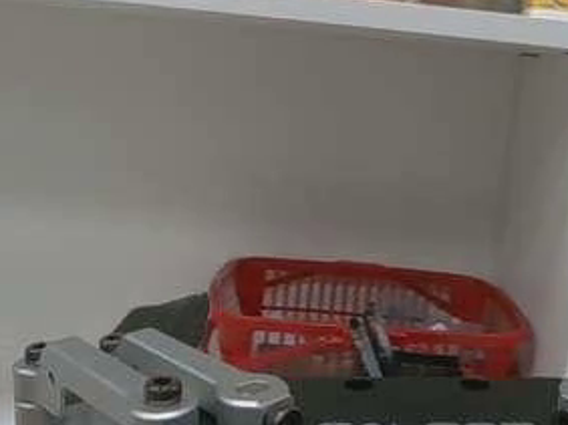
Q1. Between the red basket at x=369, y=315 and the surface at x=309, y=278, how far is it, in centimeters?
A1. Around 19.7cm.

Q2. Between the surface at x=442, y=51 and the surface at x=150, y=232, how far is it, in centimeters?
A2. Around 32.3cm.

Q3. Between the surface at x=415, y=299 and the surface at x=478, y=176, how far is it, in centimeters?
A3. Around 13.0cm.

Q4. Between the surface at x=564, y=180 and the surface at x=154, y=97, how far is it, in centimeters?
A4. Around 38.1cm.

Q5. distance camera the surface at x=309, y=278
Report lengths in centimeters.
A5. Around 74.7cm.

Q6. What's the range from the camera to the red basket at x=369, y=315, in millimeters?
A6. Around 553mm.

